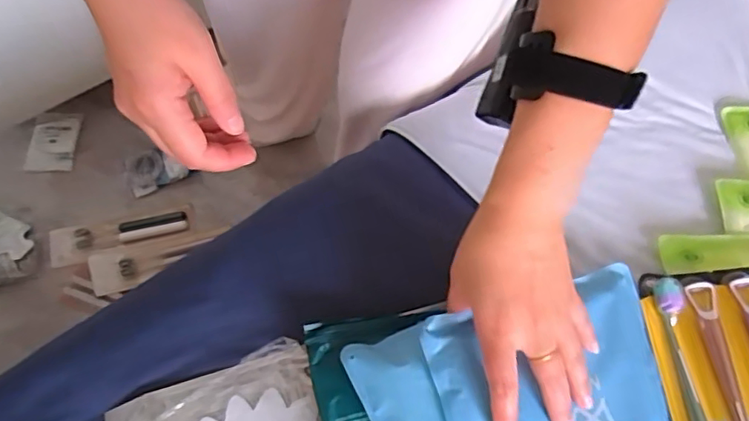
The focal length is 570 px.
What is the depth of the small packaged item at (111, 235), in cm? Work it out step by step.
Edges: (48, 248), (191, 224)
Actual size ≈ 24.7 cm
Size in pixels = √((191 − 48)² + (248 − 224)²) = 145 px
Depth = focal length × actual size ÷ size in pixels = 570 × 24.7 ÷ 145 = 97.1 cm
